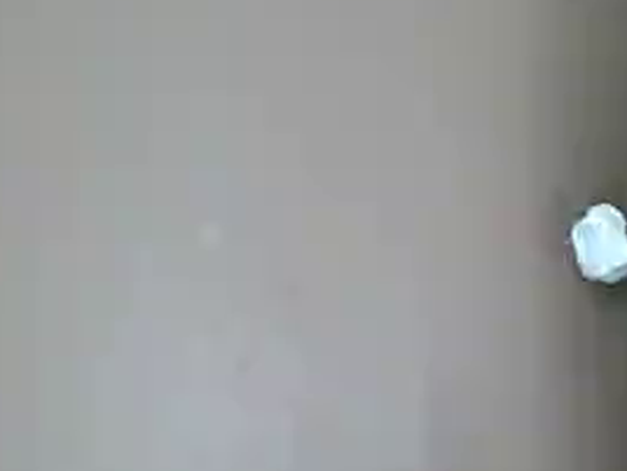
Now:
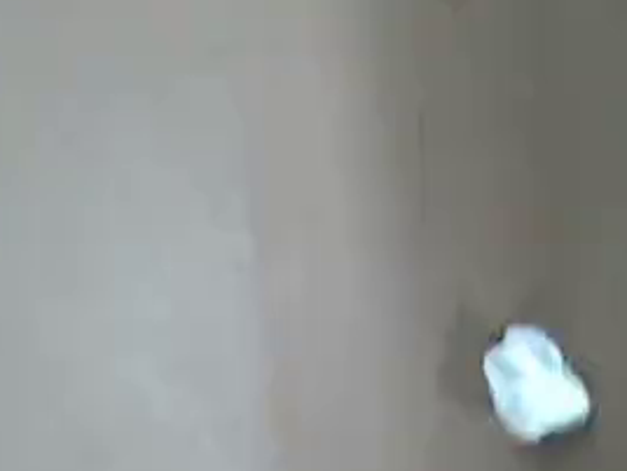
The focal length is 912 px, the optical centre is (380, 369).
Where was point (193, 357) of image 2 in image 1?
[381, 213]
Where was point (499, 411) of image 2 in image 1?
[578, 257]
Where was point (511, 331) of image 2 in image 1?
[592, 209]
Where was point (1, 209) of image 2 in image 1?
[273, 105]
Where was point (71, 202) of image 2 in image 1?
[318, 104]
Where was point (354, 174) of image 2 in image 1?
[499, 100]
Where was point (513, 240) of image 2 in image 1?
[597, 150]
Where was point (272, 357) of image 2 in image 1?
[433, 217]
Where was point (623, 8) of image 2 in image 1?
out of view
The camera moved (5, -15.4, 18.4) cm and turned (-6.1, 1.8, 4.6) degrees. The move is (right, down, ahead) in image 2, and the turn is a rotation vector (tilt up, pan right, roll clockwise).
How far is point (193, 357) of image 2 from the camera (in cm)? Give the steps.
Same point in image 1: (381, 213)
Lens distortion: small
Without the rotation = (381, 213) rotated by (6.1, -1.8, -4.6) degrees = (335, 112)
Disparity in y = 112 - 357 = -245 px
Pixels from centre = 112 - 369 = -257 px
Depth = (focal length * move down - pixels from centre * move ahead) / disparity = (912 * (-15.4) - (-257) * 18.4) / (-245) = (-14044.8 - (-4728.8)) / (-245) = -9316 / (-245) = 38.0 cm
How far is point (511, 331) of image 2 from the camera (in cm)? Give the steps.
Same point in image 1: (592, 209)
Lens distortion: small
Without the rotation = (592, 209) rotated by (6.1, -1.8, -4.6) degrees = (549, 92)
Disparity in y = 92 - 331 = -239 px
Pixels from centre = 92 - 369 = -277 px
Depth = (focal length * move down - pixels from centre * move ahead) / disparity = (912 * (-15.4) - (-277) * 18.4) / (-239) = (-14044.8 - (-5096.8)) / (-239) = -8948 / (-239) = 37.4 cm
